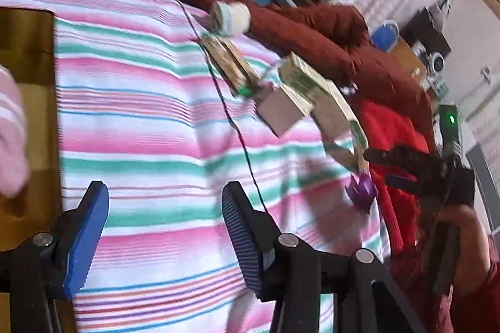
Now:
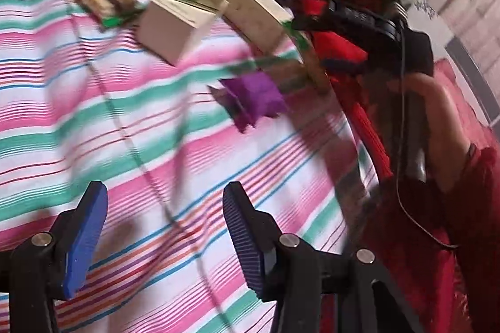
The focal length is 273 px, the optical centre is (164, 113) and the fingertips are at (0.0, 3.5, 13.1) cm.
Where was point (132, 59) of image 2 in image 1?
[256, 125]
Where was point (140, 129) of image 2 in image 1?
[262, 178]
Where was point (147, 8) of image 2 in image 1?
[273, 90]
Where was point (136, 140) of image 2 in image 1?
[260, 185]
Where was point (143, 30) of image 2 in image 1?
[264, 106]
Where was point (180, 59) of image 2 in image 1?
[284, 134]
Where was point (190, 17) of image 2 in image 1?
[302, 106]
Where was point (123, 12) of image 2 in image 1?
[250, 85]
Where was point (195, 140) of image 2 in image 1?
[292, 194]
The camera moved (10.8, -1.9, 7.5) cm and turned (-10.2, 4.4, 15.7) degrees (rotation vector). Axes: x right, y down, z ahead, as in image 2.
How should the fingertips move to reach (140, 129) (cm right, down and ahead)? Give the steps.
Match in image 1: (262, 178)
Lens distortion: too large to triangulate
Depth ≈ 20.4 cm
Right of the camera = (x - centre x) × depth / focal length = (140 - 164) × 20.4 / 273 = -1.8 cm
Down from the camera = (y - centre y) × depth / focal length = (129 - 113) × 20.4 / 273 = 1.2 cm
Offset = (right, down, depth) - fingertips = (-1.8, 1.2, 20.4) - (0.0, 3.5, 13.1) = (-1.8, -2.3, 7.3) cm
If I closed now, would that point be between the fingertips? no
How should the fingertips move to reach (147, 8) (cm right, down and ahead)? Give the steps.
Match in image 1: (273, 90)
Lens distortion: too large to triangulate
Depth ≈ 23.7 cm
Right of the camera ≈ -1.6 cm
Down from the camera ≈ -9.7 cm
Offset = (right, down, depth) - fingertips = (-1.6, -9.7, 23.7) - (0.0, 3.5, 13.1) = (-1.6, -13.2, 10.6) cm
If I closed now, would that point be between the fingertips? no
